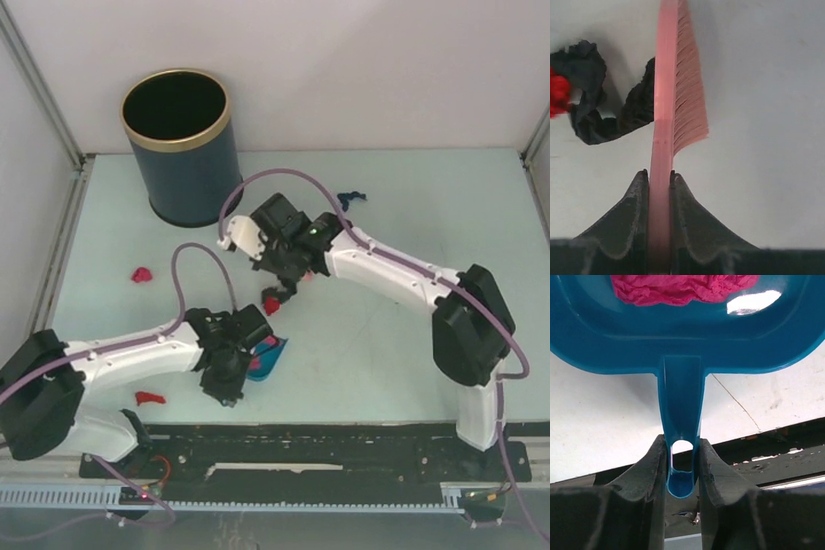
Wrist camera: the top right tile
In this image, the depth of the spot at (697, 223) is roughly 90 mm.
The distance from the camera to the black scrap at (594, 105) is 224 mm.
In camera coordinates, the spot at (573, 184) has a depth of 252 mm.
Looking through the camera, the spot at (787, 142) is about 331 mm away.
Comparing the spot at (654, 47) with the spot at (759, 120), the nearer to the camera is the spot at (654, 47).
Between the spot at (795, 118) and the spot at (643, 57), the nearer to the camera turns out to be the spot at (643, 57).
